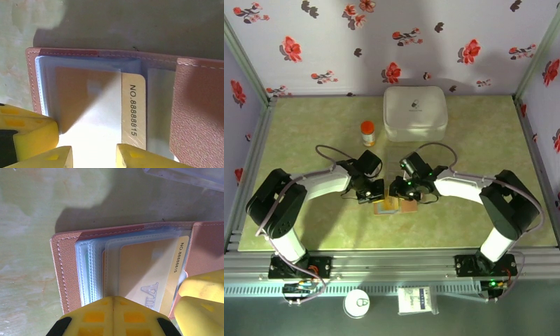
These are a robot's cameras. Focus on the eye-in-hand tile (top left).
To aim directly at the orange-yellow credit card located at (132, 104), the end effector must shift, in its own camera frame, up.
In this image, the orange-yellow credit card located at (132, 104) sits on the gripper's right.
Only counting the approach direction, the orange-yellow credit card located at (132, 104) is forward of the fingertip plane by 1.2 centimeters.
